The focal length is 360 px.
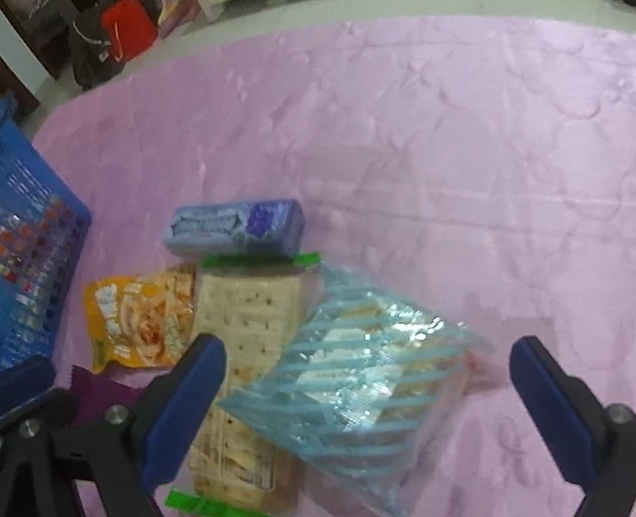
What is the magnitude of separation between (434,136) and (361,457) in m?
0.166

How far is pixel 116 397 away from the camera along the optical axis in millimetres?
173

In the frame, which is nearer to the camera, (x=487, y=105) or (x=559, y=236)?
(x=559, y=236)

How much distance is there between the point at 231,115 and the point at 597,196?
0.248 meters

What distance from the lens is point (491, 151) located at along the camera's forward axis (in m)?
0.173

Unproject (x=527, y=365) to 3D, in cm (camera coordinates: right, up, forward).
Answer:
(6.1, -3.3, 9.0)

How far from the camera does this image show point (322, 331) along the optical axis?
11.9 centimetres

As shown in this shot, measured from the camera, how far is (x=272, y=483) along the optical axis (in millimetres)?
130

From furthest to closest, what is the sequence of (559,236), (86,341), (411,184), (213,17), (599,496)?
(213,17) > (86,341) > (411,184) > (559,236) > (599,496)

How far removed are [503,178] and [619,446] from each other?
0.481 feet

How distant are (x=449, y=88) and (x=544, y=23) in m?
0.127

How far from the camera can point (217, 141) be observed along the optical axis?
0.802 feet

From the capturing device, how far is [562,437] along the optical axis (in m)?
0.066

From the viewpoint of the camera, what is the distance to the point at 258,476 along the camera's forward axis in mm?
132

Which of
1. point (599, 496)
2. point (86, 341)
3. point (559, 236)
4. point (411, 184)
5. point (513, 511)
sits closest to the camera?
point (599, 496)

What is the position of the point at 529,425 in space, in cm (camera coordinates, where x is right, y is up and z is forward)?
(8.3, -7.0, 11.7)

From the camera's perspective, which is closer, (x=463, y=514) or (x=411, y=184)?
(x=463, y=514)

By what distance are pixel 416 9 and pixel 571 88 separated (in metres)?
1.038

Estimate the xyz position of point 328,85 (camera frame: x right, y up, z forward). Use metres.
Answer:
(0.005, 0.121, 0.233)

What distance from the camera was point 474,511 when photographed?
0.110 m

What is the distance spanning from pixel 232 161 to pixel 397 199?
4.51 inches

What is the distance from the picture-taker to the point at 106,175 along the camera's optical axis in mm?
281

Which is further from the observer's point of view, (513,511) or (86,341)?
(86,341)
